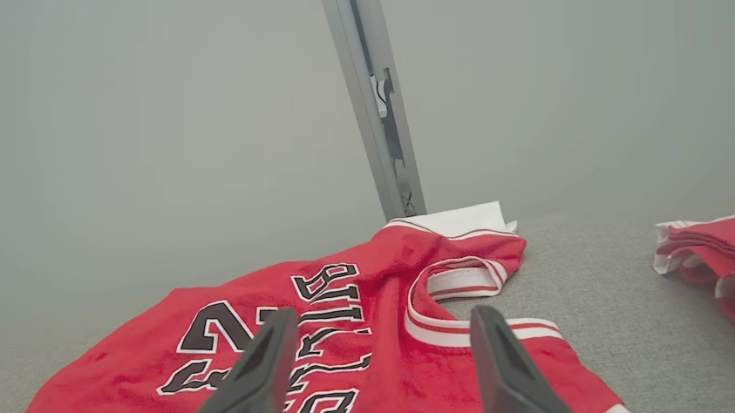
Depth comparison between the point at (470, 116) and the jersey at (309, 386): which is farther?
The point at (470, 116)
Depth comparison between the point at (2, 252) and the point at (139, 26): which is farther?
The point at (2, 252)
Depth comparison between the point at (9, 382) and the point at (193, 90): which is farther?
The point at (193, 90)
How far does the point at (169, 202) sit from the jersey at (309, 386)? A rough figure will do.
58 centimeters
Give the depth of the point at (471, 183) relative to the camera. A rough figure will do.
71 centimeters
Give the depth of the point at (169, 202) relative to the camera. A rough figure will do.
74 centimeters
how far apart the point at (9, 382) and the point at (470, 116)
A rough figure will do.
64 centimeters
